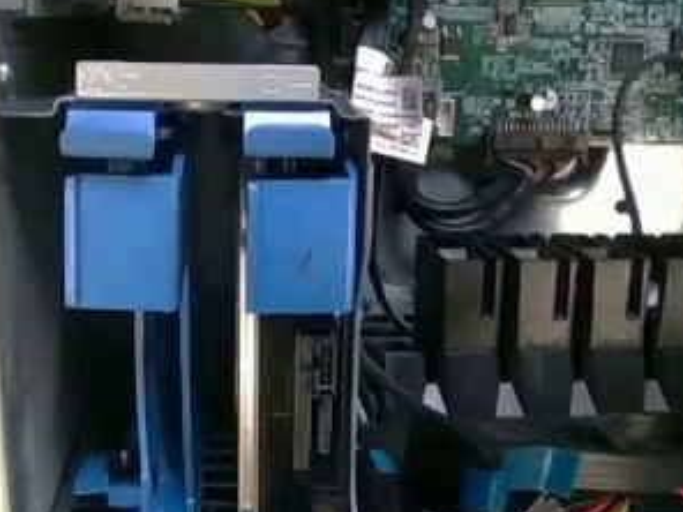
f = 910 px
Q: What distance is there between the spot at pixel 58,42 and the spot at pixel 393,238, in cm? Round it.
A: About 16 centimeters
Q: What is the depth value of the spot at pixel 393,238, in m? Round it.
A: About 0.32 meters
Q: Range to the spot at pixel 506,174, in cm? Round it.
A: About 32 centimeters
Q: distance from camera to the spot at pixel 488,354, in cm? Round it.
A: About 25 centimeters
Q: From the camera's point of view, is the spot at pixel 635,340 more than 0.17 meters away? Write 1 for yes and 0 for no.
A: 1
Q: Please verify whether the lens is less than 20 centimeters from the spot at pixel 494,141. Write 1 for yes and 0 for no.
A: 0
